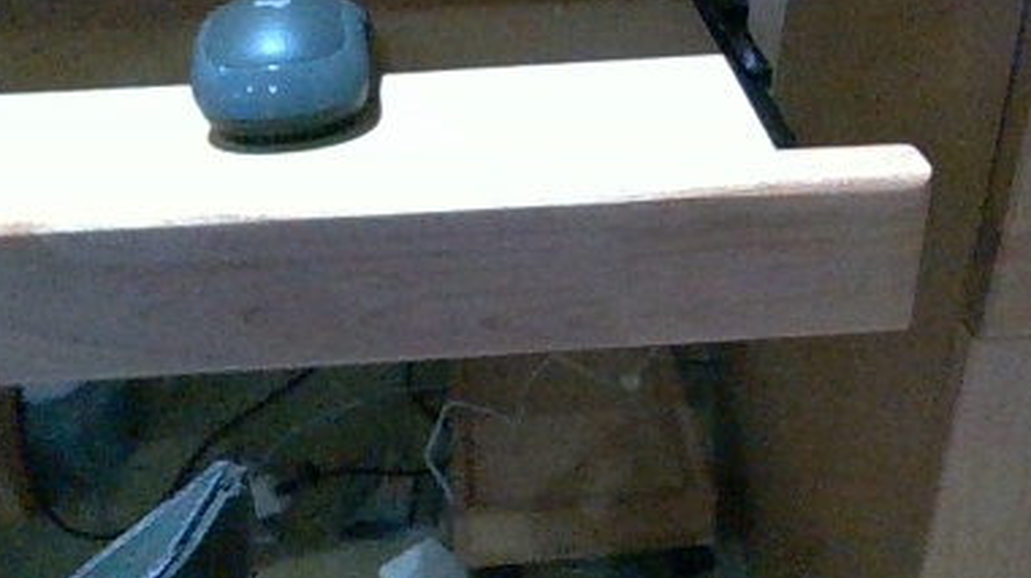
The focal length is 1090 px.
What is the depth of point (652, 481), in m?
1.140
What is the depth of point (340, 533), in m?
1.182
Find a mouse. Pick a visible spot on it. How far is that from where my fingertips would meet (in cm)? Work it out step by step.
Where the fingertips would meet: at (679, 505), depth ≈ 10.0 cm
Mouse: at (283, 52), depth ≈ 32.8 cm
Forward = object depth - fingertip depth = 32.8 - 10.0 = 22.8 cm
Right of the fingertips ≈ -10.2 cm
Down from the fingertips ≈ -8.6 cm
Distance = √(forward² + right² + down²) = √(22.8² + (-10.2)² + (-8.6)²) = 26.4 cm
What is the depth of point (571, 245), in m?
0.272
